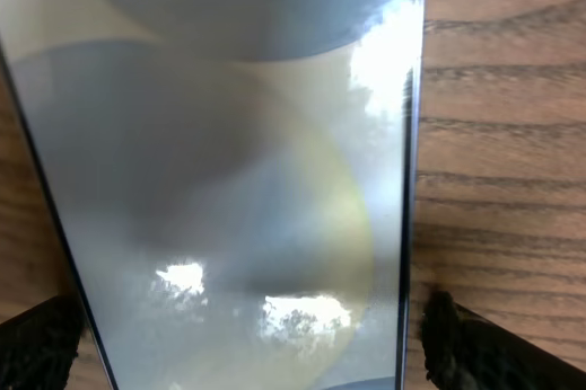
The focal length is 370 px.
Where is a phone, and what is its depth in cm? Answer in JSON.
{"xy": [215, 97], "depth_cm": 7.4}
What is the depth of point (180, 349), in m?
0.099
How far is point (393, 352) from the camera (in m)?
0.096
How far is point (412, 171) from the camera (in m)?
0.081
